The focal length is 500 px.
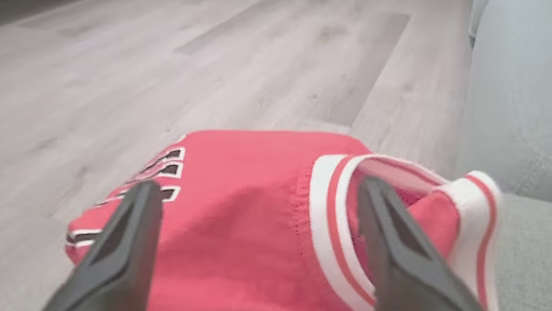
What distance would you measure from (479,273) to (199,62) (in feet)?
5.109

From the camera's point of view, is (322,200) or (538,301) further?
(538,301)

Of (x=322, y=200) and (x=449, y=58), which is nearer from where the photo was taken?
(x=322, y=200)

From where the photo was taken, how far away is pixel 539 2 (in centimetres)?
105.4

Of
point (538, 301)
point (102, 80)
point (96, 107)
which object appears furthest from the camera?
point (102, 80)

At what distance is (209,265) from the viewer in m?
0.188

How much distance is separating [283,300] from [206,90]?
134.7cm

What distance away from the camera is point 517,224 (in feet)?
1.236

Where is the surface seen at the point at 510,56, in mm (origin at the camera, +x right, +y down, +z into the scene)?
(385, -163, 823)

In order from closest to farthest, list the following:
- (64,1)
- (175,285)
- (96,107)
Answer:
(175,285) → (96,107) → (64,1)

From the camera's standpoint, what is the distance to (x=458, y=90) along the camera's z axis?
62.15 inches

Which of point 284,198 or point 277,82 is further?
point 277,82

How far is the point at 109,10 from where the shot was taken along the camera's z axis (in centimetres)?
224.4

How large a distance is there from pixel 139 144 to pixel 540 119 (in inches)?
34.81

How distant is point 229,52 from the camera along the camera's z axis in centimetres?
180.3

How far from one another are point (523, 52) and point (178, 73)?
1077 millimetres

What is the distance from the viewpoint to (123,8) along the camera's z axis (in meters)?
2.283

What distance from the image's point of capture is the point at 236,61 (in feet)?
5.676

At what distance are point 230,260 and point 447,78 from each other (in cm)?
160.1

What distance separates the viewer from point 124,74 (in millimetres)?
1577

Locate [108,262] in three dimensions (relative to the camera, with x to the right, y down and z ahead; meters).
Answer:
(-0.028, 0.018, 0.082)

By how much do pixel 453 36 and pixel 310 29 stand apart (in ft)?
1.930

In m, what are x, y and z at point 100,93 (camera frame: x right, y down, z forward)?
(-0.520, -0.184, 1.446)
